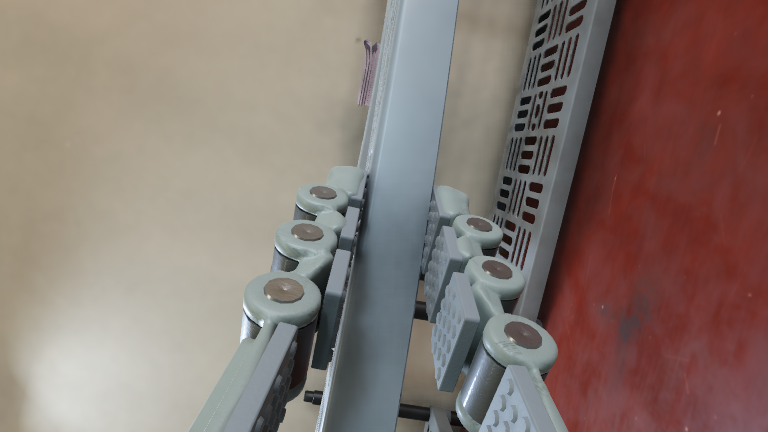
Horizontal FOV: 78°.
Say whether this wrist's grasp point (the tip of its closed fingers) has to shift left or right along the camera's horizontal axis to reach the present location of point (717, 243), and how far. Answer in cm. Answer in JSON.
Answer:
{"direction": "right", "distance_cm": 22.0}

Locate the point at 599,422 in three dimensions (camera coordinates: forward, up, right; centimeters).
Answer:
(40.9, -17.9, 18.6)

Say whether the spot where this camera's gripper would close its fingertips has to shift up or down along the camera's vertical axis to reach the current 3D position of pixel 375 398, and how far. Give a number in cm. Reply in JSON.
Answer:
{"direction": "down", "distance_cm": 4.9}

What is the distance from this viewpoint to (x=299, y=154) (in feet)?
2.344

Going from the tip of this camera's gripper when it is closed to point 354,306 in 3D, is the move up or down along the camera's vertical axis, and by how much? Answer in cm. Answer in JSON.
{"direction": "down", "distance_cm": 2.3}

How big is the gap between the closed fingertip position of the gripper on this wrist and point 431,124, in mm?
41

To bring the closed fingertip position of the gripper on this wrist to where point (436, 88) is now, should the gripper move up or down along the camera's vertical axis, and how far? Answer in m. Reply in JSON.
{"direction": "up", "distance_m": 0.050}

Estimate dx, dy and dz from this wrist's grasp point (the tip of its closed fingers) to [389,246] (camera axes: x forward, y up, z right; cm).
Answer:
(0.2, -0.5, -0.1)

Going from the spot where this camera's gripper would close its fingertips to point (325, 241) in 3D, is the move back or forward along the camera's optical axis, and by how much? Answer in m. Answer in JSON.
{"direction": "back", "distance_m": 0.038}

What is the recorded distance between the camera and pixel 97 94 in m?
0.688

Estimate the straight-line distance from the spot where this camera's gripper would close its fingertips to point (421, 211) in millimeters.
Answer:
13

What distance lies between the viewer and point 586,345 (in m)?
0.451

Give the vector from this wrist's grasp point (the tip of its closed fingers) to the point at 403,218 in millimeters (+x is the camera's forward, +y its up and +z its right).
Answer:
(5, 4, 3)

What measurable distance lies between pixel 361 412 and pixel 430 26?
133mm

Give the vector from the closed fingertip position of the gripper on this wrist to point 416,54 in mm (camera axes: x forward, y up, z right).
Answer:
(19, 62, 9)

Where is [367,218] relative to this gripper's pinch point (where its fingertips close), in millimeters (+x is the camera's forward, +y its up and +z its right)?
(4, 4, -8)

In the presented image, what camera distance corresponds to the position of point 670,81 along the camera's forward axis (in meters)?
0.397

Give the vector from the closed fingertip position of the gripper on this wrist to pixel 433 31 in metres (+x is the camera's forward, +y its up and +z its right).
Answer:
(0.022, 0.072, 0.015)
